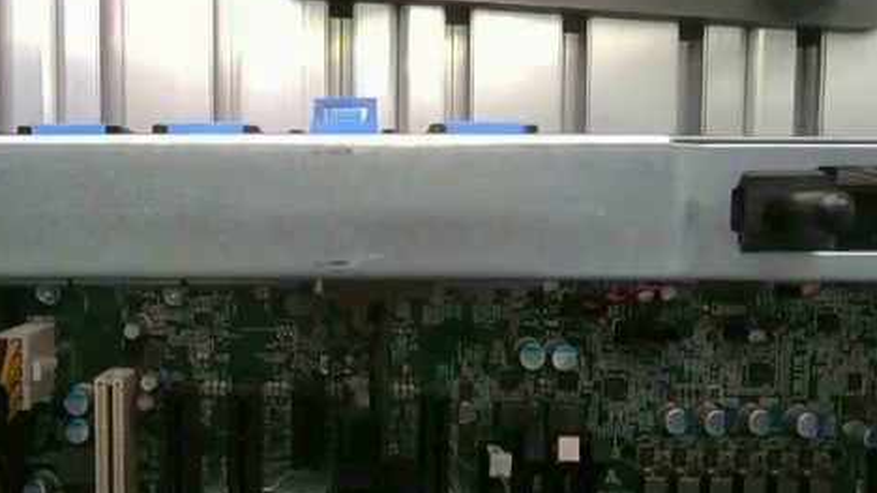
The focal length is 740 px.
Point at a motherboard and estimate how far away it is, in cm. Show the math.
Pixel: (690, 428)
Edge pixels: (20, 433), (867, 460)
Apparent span = sqrt((867 - 20)^2 + (460 - 433)^2) = 847 px
Physical span: about 27.4 cm
Depth = focal length * physical span / apparent span = 740 * 27.4 / 847 = 23.9 cm
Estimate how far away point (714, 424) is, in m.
0.227
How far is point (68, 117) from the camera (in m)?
0.253
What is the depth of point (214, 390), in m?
0.239
